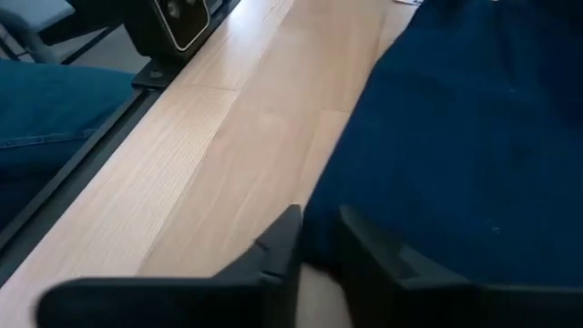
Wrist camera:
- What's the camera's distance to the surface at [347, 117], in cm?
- 12.4 cm
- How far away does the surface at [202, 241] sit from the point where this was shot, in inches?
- 3.7 in
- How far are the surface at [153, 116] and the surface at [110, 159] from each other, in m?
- 0.025 m
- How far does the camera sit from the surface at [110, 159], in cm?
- 11.4 cm
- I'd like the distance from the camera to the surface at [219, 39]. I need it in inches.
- 6.4 in
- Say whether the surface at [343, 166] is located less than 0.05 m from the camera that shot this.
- No
